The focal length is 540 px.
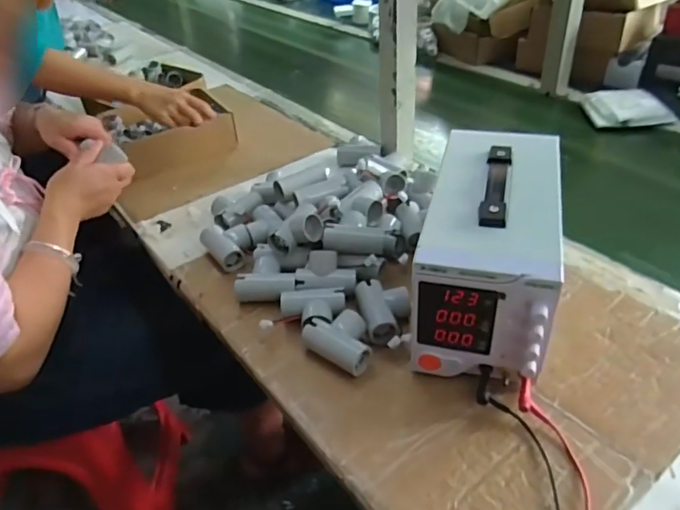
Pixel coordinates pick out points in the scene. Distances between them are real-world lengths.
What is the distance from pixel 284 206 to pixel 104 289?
14.40 inches

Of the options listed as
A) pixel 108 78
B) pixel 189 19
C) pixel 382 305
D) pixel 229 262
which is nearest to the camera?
pixel 382 305

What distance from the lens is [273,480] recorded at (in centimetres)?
124.3

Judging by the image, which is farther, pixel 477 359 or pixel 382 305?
pixel 382 305

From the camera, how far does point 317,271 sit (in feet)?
2.171

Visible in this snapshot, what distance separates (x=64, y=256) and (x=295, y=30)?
5.515ft

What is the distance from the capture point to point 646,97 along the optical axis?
3.447ft

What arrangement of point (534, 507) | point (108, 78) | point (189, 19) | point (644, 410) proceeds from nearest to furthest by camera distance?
point (534, 507)
point (644, 410)
point (108, 78)
point (189, 19)

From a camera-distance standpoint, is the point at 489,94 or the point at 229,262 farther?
the point at 489,94

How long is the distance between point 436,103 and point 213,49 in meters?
1.604

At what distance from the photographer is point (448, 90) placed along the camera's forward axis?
141.0 cm

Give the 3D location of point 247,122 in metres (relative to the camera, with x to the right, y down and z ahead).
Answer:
(-0.185, -0.265, 1.083)

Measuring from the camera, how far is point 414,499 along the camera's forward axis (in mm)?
462

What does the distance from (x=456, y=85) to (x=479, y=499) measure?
114.1cm

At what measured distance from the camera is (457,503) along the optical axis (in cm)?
45.5

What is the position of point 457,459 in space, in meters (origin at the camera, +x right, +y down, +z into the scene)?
(0.105, 0.184, 0.487)

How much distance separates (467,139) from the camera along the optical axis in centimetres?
63.4

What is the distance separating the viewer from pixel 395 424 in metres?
0.525

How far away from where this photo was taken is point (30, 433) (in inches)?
36.11

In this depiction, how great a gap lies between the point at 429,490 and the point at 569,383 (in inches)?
7.26

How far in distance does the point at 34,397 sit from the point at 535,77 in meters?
1.145

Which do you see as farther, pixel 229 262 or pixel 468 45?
pixel 468 45

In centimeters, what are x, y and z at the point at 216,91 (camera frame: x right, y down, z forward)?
(-29.3, -38.6, 128.2)
